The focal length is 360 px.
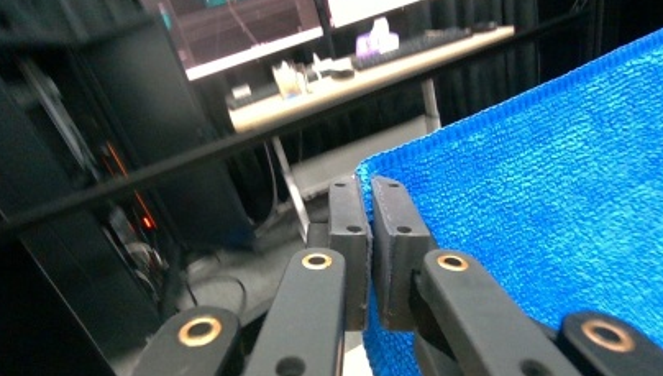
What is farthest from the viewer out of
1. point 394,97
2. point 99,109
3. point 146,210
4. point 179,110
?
point 394,97

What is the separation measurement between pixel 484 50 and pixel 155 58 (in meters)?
1.09

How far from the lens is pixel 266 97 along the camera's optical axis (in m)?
1.27

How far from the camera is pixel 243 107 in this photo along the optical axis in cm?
124.3

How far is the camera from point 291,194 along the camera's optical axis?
5.216 feet

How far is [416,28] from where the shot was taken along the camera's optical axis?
198.0cm

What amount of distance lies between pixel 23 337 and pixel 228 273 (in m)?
0.79

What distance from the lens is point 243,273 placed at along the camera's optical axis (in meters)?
1.66

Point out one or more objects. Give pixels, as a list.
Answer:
- cloth [555,202]

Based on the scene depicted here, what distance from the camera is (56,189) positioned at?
1.07 m

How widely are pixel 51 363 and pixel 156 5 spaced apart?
1.17 metres

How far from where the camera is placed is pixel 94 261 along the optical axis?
45.12 inches

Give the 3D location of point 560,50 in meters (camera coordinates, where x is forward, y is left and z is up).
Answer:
(1.235, -0.797, 0.481)

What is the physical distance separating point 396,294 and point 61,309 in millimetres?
1271

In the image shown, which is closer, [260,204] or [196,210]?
[196,210]

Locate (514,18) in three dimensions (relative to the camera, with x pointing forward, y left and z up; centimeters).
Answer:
(217.5, -112.3, 103.9)

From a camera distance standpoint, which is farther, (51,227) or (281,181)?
(281,181)

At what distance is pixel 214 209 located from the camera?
1543 millimetres
